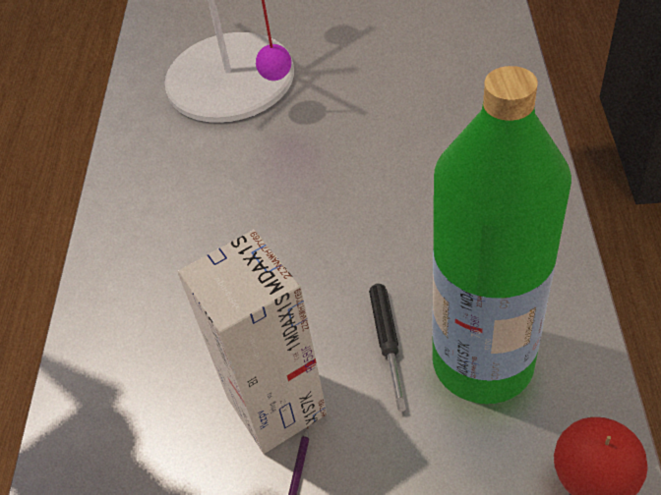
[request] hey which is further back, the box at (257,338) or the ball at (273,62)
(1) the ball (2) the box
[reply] 1
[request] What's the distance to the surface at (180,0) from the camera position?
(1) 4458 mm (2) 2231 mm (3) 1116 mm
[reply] 3
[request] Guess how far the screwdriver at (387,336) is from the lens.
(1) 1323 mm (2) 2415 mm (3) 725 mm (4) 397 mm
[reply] 3
